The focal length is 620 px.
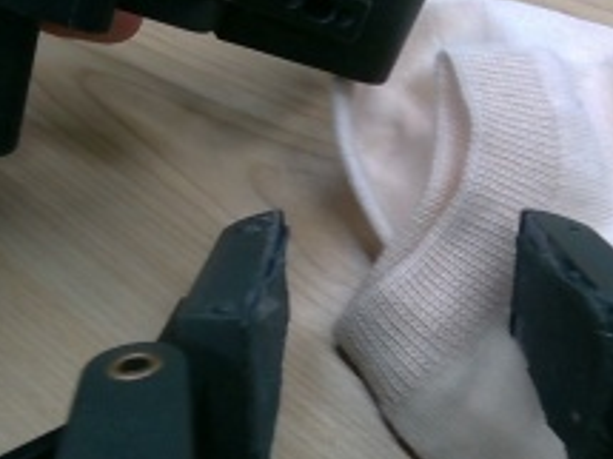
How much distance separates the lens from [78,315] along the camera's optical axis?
0.125 meters

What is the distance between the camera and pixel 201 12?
10.2 centimetres

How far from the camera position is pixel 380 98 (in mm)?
134

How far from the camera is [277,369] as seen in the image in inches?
3.28

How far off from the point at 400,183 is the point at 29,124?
92mm

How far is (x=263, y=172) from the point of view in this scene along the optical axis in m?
0.137

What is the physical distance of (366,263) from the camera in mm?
122

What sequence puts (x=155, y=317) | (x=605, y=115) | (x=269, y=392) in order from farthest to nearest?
1. (x=155, y=317)
2. (x=605, y=115)
3. (x=269, y=392)

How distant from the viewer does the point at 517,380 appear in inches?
4.03

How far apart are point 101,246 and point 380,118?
65 mm

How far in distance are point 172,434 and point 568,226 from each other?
5.7cm

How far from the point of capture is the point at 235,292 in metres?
0.074

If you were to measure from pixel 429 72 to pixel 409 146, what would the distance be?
0.065ft

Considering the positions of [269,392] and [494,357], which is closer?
[269,392]

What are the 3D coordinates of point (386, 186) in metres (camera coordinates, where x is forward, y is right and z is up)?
(0.125, 0.016, 0.009)

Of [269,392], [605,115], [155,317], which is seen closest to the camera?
[269,392]

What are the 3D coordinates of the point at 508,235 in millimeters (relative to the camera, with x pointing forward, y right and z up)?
(91, 31, -1)

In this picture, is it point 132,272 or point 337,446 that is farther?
point 132,272

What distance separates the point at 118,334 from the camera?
0.121 meters

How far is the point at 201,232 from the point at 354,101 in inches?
1.69

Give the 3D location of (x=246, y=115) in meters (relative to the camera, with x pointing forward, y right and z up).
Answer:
(0.146, -0.014, 0.027)

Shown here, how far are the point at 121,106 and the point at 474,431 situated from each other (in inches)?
4.31

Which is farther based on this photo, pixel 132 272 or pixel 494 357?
pixel 132 272
